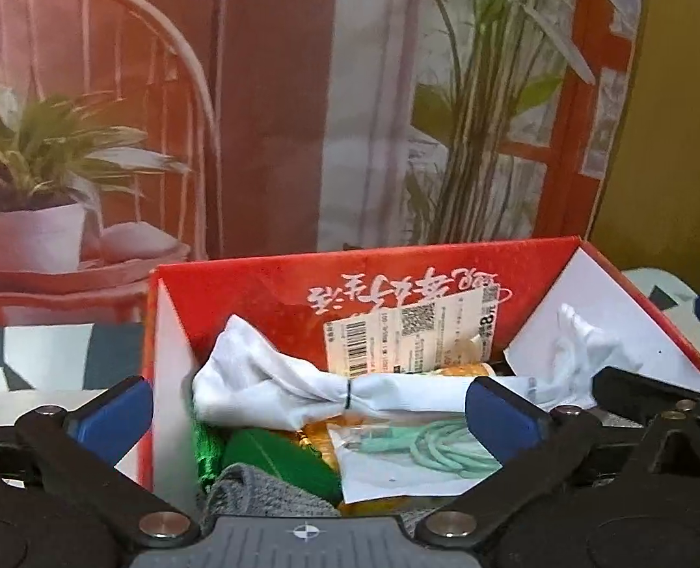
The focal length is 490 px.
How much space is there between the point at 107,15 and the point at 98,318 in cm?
35.5

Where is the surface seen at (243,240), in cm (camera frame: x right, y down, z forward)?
(-12.0, -4.9, 54.1)

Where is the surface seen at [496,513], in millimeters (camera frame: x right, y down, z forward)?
(22, 34, 65)

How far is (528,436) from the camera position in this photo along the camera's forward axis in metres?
0.104

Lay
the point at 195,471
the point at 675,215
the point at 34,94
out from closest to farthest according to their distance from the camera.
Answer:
1. the point at 195,471
2. the point at 34,94
3. the point at 675,215

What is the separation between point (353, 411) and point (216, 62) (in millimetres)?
333

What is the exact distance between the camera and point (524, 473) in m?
0.076

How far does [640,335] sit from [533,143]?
33.1cm

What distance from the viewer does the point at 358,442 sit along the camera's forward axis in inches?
10.52

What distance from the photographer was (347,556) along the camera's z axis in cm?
5.6

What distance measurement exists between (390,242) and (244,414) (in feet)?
1.236

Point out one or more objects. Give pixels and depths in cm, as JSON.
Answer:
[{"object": "crowded red box", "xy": [166, 340], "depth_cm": 24.0}]

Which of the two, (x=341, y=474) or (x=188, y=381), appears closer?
(x=341, y=474)

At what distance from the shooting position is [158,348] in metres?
0.224

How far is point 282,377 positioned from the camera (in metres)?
0.273

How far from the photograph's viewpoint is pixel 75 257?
1.591 ft

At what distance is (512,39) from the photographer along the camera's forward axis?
18.04 inches

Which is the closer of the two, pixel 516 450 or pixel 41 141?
pixel 516 450
